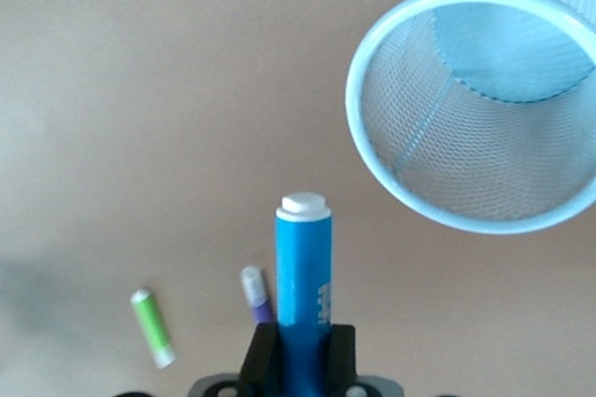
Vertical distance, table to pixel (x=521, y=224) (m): 0.09
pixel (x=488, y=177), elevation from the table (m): 0.07
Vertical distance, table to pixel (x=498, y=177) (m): 0.07
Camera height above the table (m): 0.24
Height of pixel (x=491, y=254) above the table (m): 0.00
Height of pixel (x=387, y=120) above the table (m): 0.08
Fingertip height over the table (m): 0.16
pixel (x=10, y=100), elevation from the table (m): 0.00
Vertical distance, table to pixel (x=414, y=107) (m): 0.05
